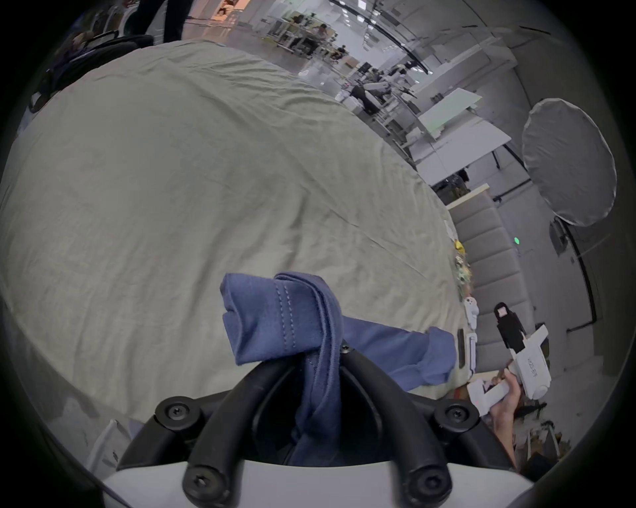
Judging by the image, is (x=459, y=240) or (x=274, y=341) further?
(x=459, y=240)

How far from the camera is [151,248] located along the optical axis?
15.9 cm

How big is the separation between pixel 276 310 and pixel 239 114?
0.425 m

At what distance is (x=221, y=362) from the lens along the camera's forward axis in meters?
0.165

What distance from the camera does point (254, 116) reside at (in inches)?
13.20

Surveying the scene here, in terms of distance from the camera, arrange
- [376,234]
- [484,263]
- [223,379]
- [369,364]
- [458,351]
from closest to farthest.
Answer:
[369,364], [223,379], [376,234], [458,351], [484,263]

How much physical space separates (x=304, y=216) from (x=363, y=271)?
0.489ft

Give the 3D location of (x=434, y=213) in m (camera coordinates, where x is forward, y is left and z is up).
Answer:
(0.862, -0.612, 0.219)

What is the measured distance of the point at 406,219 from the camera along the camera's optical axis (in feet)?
1.900

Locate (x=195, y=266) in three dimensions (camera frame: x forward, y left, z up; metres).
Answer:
(0.187, 0.140, -0.013)

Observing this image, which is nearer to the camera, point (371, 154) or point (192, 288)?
point (192, 288)

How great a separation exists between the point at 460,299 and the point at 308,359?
0.908 m

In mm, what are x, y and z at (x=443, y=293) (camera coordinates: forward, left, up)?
(577, -449, -138)

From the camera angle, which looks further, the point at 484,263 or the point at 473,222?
the point at 473,222

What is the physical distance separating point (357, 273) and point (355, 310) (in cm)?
7.0

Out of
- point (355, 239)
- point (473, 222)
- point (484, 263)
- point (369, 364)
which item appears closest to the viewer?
point (369, 364)

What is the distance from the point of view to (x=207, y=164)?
0.235 m

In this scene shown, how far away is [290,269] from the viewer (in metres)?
0.260

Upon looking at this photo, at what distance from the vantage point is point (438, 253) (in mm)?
676

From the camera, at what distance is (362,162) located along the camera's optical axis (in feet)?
1.788

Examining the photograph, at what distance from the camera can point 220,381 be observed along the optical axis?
6.13 inches

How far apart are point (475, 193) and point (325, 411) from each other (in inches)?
59.50

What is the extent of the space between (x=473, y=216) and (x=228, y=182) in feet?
4.468
